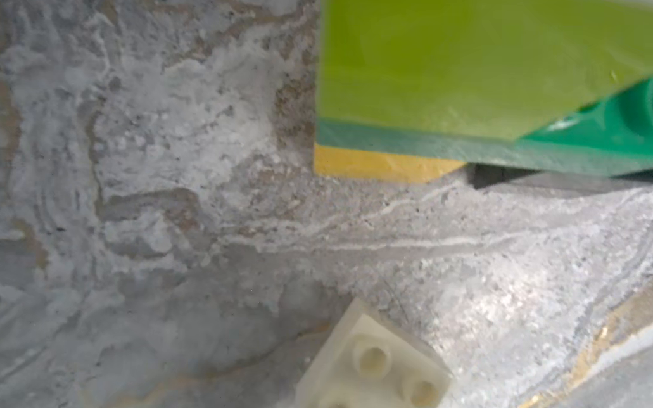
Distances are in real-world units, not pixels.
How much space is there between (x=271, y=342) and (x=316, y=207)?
0.04 metres

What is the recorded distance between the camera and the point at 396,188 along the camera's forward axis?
128 millimetres

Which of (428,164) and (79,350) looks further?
(79,350)

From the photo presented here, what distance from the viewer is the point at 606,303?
0.436 feet

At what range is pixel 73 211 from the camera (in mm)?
124

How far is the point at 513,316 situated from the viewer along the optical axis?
13.1 centimetres

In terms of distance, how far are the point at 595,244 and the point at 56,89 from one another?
0.16 meters

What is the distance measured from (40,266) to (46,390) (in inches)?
1.26

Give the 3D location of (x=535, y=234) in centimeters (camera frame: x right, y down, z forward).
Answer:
(6.9, 0.9, 13.0)

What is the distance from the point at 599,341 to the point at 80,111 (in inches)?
6.74

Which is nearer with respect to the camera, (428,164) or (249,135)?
(428,164)

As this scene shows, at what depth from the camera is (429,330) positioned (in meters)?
0.13

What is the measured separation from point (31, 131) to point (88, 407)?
0.07 m

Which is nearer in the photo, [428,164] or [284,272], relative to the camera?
[428,164]

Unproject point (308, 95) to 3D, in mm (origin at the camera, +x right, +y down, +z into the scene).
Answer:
(-4, -28, 125)

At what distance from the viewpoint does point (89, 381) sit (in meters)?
0.12

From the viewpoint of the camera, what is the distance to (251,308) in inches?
4.99

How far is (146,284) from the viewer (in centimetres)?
12.5

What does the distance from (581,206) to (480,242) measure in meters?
0.04

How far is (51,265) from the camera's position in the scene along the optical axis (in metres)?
0.12

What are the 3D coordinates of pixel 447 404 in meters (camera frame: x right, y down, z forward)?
(0.040, 0.062, 0.131)
